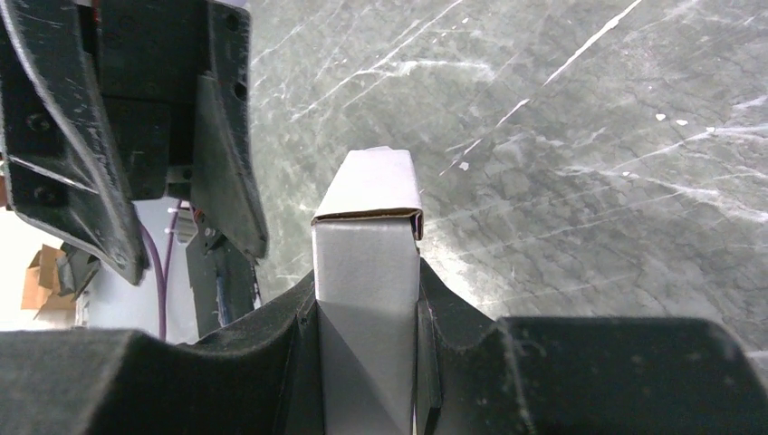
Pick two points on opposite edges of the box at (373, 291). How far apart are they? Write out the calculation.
Physical size ≈ 2.5 cm
Opposite edges: (316, 291), (417, 291)
Apparent size = 417 − 316 = 101 px
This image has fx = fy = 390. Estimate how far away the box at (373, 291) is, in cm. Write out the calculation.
Depth = focal length × physical size ÷ apparent size = 390 × 2.5 ÷ 101 = 9.7 cm
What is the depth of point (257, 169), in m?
0.48
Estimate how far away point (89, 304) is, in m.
0.77
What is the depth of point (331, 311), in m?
0.10
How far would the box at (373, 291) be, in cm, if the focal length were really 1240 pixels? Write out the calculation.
Depth = focal length × physical size ÷ apparent size = 1240 × 2.5 ÷ 101 = 30.7 cm
